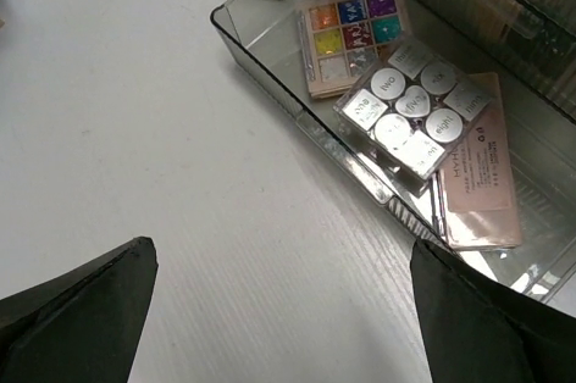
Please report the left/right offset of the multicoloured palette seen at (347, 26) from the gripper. 3.4 centimetres right
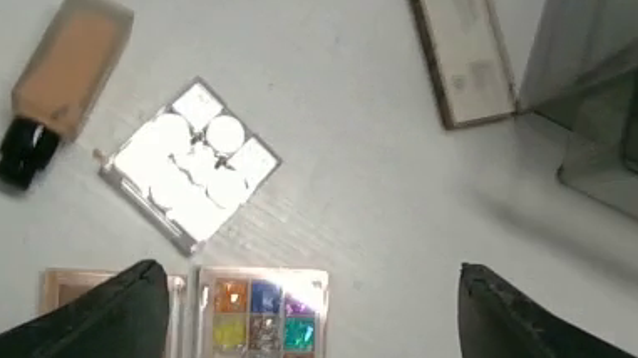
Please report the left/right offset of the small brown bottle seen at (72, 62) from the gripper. 11.9 centimetres left
